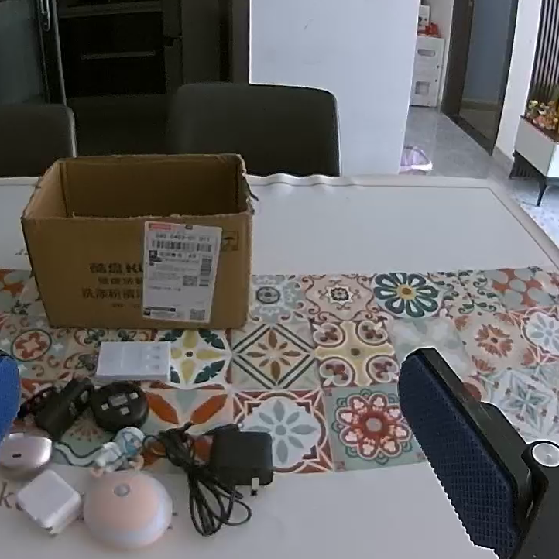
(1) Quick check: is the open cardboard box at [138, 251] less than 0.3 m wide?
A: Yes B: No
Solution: A
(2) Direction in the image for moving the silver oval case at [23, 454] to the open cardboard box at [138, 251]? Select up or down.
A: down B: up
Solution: B
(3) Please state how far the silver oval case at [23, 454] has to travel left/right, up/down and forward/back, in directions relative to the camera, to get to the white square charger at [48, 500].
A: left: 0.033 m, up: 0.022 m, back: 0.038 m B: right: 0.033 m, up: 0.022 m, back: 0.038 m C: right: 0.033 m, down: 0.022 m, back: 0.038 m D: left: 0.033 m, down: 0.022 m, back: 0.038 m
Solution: C
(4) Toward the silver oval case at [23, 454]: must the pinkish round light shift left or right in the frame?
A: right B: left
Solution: B
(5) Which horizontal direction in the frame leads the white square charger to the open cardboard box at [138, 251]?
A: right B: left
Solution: A
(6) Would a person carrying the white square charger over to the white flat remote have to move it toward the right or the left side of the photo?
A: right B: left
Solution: A
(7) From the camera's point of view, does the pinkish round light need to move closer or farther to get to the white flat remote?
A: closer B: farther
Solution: B
